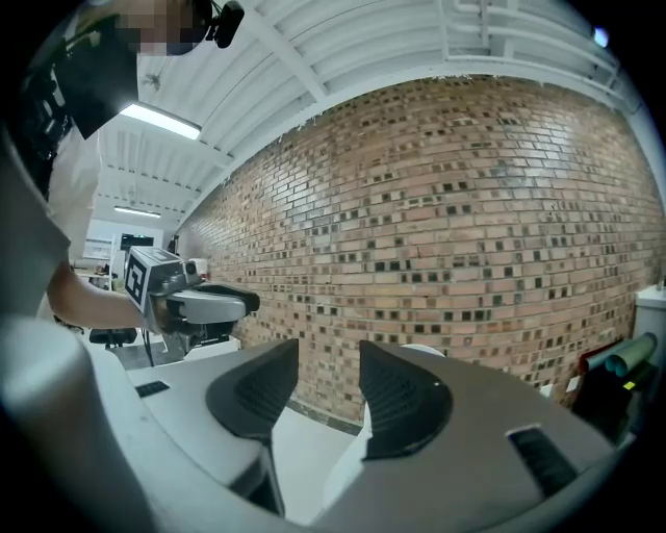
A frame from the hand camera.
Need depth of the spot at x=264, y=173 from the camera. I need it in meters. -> ~1.351 m.
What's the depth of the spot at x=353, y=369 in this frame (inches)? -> ~31.5 in.
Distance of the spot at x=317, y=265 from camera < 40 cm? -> Nope.
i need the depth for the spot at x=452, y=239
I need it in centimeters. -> ~60.8 cm.
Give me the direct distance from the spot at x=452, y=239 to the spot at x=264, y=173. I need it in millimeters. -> ~1598 mm.
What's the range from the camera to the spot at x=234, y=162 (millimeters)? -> ~1778 mm.
